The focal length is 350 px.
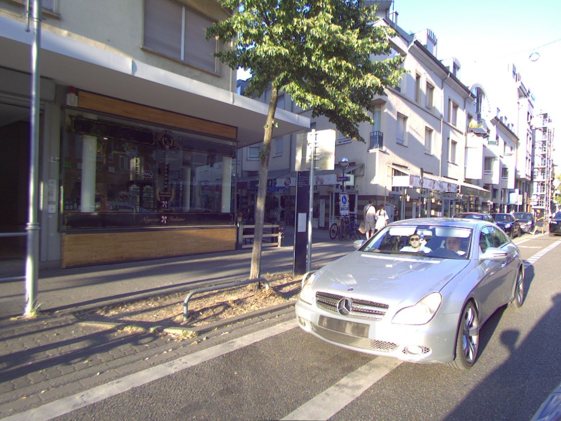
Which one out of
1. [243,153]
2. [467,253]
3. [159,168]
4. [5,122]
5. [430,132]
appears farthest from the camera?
[243,153]

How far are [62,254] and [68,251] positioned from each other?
0.45 ft

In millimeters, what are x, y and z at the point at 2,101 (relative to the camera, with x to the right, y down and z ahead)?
(-5117, -1945, 6627)

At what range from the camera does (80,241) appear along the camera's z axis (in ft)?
24.9

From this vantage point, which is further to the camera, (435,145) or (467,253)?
(435,145)

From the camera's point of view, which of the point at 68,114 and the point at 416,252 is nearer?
the point at 416,252

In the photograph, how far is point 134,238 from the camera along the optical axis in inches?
331

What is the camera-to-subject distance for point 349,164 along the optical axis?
18727mm

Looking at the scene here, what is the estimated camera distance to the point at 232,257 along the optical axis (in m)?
9.43

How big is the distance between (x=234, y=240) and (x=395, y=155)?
1141 centimetres

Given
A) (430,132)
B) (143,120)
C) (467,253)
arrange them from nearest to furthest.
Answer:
1. (467,253)
2. (143,120)
3. (430,132)

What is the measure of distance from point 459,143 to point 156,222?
2458cm

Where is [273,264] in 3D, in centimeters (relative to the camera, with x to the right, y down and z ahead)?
(-18, 131, 889)

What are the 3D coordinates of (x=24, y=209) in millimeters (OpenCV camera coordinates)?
(-6504, -15, 9136)

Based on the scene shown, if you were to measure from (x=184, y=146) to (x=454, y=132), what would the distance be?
884 inches

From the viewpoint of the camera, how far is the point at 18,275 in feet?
21.5

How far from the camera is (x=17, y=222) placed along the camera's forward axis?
8.98 m

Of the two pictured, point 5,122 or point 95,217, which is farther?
point 5,122

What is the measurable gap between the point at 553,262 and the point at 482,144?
816 inches

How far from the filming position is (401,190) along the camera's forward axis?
19425 mm

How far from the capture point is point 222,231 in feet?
33.6

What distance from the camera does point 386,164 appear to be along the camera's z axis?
1763 centimetres

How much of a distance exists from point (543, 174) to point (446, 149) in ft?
143
